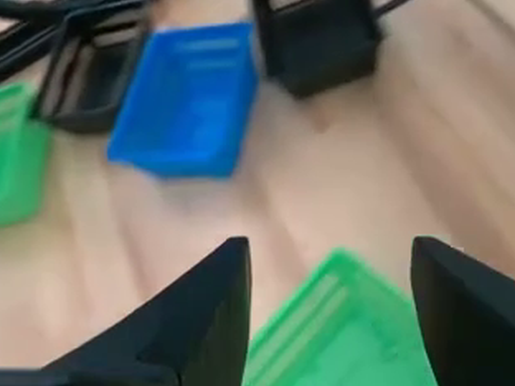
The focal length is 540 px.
To place the black basket at (103, 35) at the blue basket at (187, 104), which direction across the image would it travel, left or right? Answer: Right.
With the gripper camera view in mind, would the blue basket at (187, 104) be narrower than 22 centimetres? Return a boolean. Answer: True
In the image, going from the black basket at (103, 35) to the blue basket at (187, 104), is the direction up or down? Answer: Down.
